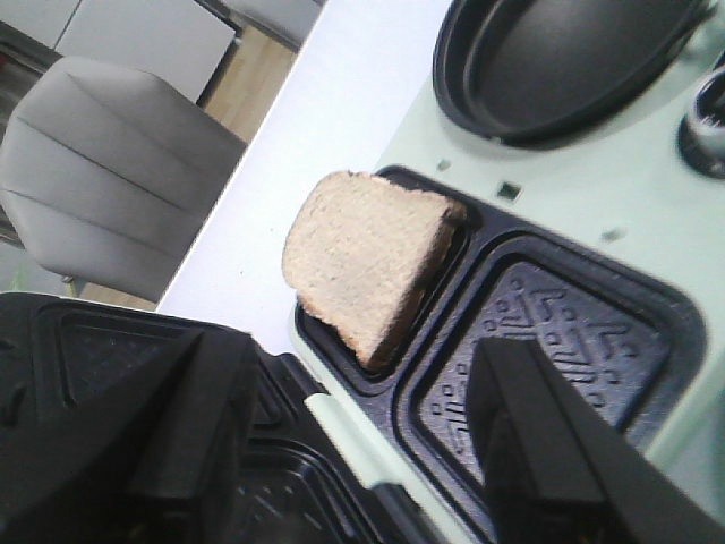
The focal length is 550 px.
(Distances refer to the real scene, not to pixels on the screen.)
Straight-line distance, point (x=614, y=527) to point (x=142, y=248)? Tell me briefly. About 1423 millimeters, straight-line.
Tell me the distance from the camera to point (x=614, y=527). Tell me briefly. 67 millimeters.
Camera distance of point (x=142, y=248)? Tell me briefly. Point (x=142, y=248) sits about 1370 millimeters away.
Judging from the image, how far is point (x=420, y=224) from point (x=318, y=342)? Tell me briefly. About 114 millimeters apart.
